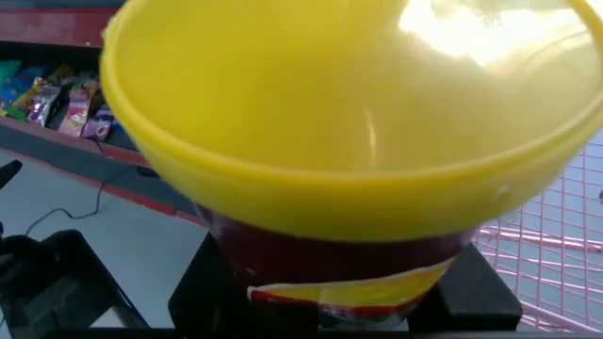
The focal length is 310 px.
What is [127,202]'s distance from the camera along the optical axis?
143.9 centimetres

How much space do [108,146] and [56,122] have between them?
0.938 feet

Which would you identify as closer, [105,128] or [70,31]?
[70,31]

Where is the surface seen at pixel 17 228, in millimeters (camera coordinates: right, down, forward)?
(-1438, 294, 1589)

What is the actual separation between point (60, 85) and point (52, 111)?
10.9cm

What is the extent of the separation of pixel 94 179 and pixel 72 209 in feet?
0.83

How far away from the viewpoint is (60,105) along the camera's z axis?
100.7 centimetres

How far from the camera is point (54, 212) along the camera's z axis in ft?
5.15

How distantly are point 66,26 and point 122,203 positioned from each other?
1.25 meters

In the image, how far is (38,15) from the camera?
38.5 centimetres

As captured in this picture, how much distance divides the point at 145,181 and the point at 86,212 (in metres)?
0.46

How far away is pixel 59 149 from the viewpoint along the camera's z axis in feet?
5.25

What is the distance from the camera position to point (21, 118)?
1.03 m

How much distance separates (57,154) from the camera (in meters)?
1.59

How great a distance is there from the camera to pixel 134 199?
4.516ft

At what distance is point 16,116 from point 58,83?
17.6 centimetres

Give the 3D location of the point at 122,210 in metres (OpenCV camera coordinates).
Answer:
(-0.810, 0.183, 1.429)

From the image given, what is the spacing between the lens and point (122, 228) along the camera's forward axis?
138.7cm

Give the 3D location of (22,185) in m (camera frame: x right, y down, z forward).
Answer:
(-1.543, 0.078, 1.730)
